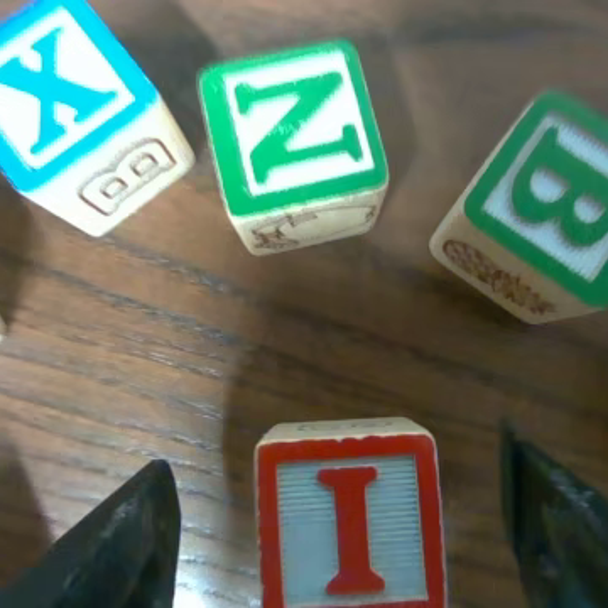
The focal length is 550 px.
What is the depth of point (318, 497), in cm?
8.9
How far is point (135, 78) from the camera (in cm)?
10.0
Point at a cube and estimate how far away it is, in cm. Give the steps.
Position in the image: (287, 107)
Endpoints: (217, 165), (377, 130)
Span in the image = sqrt((377 - 217)**2 + (165 - 130)**2) = 164 px
True span ~ 3.0 cm
Depth = focal length * true span / span in the image = 550 * 3.0 / 164 = 10.1 cm
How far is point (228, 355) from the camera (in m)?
0.123
